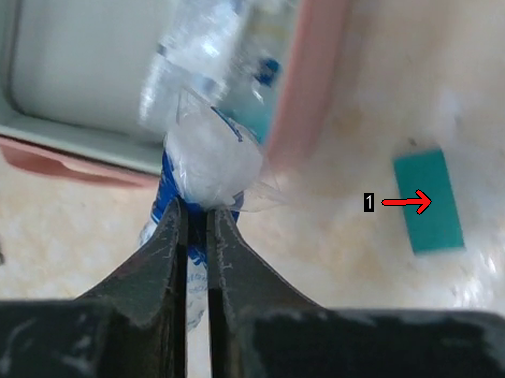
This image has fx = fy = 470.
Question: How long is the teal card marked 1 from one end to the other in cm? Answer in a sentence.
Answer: Physically, the teal card marked 1 is about 4.9 centimeters in length.

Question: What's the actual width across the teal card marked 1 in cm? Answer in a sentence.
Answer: For the teal card marked 1, the width is 2.5 centimeters.

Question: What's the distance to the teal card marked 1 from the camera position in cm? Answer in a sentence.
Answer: From the viewpoint of this photo, the teal card marked 1 is 23.1 centimeters away.

